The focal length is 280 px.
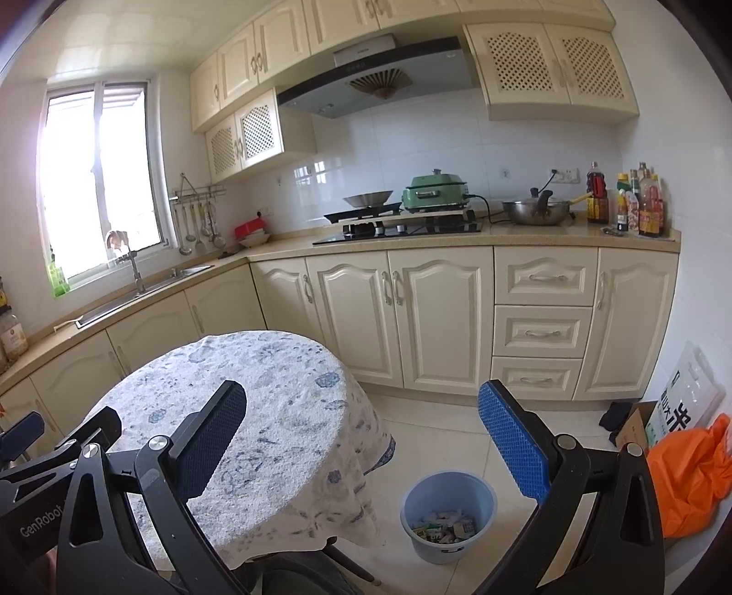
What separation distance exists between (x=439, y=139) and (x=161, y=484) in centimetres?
155.2

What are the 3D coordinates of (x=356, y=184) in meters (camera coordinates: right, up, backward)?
(-0.020, 0.682, -1.565)

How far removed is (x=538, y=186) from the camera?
1105mm

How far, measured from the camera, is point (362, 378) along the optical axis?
1.368 m

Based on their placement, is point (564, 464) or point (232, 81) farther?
point (232, 81)

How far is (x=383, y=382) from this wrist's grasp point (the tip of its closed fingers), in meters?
1.244

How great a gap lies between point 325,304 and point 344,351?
0.810 feet

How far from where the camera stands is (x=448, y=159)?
1.267 meters

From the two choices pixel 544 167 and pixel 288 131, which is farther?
pixel 288 131

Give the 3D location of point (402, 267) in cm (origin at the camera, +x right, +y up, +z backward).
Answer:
(15.9, 12.5, -104.3)

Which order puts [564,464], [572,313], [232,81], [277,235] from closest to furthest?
[564,464], [572,313], [232,81], [277,235]

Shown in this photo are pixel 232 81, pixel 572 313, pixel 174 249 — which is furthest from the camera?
pixel 174 249

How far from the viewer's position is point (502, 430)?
0.082 metres

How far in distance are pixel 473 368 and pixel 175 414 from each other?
1.043 meters

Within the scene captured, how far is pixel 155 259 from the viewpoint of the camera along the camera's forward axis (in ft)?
4.609

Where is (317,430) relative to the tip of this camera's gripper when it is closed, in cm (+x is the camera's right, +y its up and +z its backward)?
(-5.1, -11.8, -17.9)

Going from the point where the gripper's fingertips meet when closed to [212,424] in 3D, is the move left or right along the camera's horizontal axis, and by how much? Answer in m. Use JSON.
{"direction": "left", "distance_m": 0.050}

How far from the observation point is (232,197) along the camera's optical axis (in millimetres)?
1857

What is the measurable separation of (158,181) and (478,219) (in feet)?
6.365

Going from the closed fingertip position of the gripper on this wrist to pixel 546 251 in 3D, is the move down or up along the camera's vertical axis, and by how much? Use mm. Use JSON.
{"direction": "up", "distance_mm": 198}

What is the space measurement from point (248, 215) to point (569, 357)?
2.209 m

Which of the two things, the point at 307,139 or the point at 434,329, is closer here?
the point at 434,329

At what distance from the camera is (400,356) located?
1209mm

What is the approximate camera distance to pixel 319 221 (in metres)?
1.781

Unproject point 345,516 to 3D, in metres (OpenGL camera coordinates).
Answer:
(-0.017, -0.252, -0.260)

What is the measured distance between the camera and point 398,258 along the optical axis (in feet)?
3.400

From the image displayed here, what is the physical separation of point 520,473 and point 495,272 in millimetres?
932
